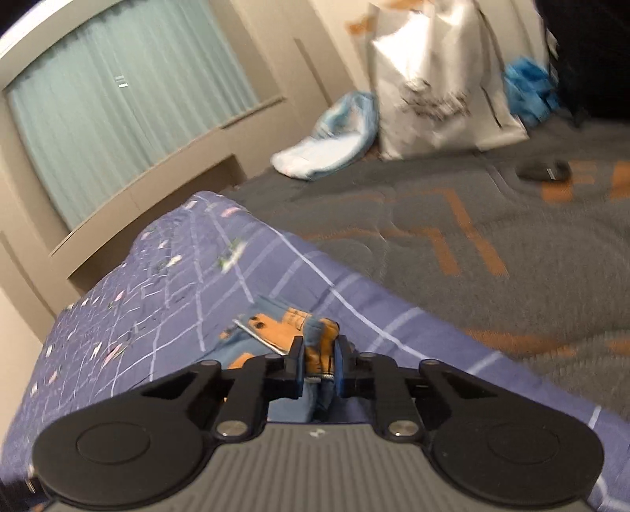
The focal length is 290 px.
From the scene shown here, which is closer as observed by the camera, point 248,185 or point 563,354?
point 563,354

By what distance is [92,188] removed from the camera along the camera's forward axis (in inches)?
63.59

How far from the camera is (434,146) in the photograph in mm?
496

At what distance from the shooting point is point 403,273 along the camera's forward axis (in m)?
0.26

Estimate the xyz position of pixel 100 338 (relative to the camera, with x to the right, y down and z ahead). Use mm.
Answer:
(-458, 134, 477)

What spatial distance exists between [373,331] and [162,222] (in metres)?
1.18

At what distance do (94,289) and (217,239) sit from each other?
101.4 cm

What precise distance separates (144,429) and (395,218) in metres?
0.36

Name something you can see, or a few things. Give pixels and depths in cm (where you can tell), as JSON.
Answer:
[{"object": "silver bag", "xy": [437, 87], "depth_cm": 40.5}, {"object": "light blue cloth", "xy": [331, 134], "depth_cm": 93.1}, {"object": "pants", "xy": [276, 329]}]

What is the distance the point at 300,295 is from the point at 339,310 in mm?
46

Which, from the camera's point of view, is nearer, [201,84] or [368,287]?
[368,287]

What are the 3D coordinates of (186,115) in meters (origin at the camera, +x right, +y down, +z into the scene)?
(-0.981, -1.172, 1.766)

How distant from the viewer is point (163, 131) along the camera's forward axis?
1732 millimetres

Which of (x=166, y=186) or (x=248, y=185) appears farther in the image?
(x=166, y=186)

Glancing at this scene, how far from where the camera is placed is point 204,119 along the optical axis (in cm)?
183.7

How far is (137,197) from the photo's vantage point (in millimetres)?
1449

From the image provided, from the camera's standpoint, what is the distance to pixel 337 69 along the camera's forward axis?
1.70 m

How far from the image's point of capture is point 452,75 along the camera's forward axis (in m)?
0.39
